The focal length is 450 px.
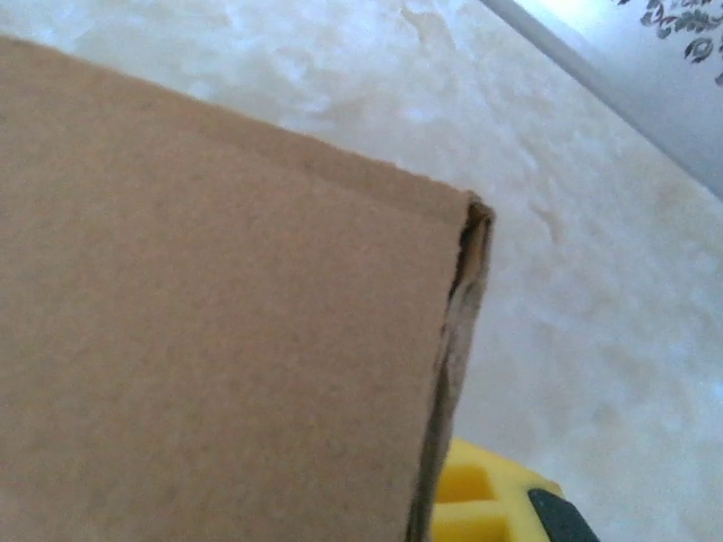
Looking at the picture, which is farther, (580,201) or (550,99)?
(550,99)

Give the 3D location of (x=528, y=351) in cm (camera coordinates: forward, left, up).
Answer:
(21.7, -8.1, -3.7)

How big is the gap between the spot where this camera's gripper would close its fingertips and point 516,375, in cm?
13.9

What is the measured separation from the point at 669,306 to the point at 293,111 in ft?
0.77

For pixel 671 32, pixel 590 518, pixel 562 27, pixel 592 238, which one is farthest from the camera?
pixel 562 27

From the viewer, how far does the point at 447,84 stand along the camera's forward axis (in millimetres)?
277

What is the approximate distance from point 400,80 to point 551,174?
10.8cm

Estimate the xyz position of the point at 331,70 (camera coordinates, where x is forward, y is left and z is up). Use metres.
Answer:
(0.262, 0.018, 0.121)

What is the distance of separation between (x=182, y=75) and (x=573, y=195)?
0.761 ft

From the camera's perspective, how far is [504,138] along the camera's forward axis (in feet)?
0.88

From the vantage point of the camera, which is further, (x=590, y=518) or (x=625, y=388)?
(x=625, y=388)

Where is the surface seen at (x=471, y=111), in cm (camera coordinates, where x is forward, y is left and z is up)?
(27.2, -6.7, 10.1)

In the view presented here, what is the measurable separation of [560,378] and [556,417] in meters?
0.02

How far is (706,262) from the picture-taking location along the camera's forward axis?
0.865 feet

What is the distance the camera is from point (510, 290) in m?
0.23

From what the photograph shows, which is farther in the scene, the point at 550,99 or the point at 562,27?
the point at 562,27

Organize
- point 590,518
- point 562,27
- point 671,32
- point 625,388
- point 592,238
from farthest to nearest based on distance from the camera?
1. point 562,27
2. point 671,32
3. point 592,238
4. point 625,388
5. point 590,518

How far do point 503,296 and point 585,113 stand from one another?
156 millimetres

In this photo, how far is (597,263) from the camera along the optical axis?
0.25 metres

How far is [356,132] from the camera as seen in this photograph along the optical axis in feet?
0.81

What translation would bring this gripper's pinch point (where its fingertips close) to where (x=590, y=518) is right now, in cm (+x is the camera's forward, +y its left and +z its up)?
(9.9, -9.9, -7.1)

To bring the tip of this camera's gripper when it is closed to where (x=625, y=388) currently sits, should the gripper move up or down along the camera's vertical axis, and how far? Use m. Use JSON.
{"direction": "down", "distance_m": 0.021}

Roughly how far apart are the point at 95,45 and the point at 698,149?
0.38m

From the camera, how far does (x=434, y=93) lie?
0.27 metres

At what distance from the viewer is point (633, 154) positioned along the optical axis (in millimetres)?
287

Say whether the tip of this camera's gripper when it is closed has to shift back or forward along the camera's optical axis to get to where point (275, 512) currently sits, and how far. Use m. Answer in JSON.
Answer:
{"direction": "back", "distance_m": 0.059}

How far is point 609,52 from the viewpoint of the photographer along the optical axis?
12.06 inches
